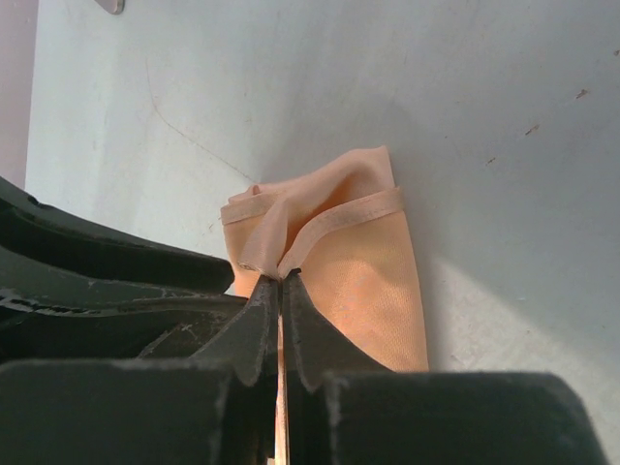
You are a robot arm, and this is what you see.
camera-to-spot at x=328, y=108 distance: 18.0 cm.
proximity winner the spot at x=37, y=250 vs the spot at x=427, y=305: The spot at x=37, y=250.
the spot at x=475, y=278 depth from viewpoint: 14.8 cm.
